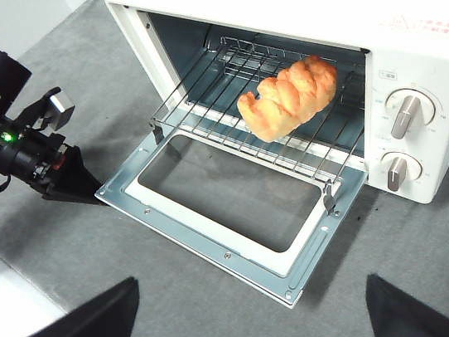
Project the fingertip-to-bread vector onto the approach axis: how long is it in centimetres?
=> 29.5 cm
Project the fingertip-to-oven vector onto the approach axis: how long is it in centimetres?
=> 32.2 cm
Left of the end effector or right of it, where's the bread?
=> Right
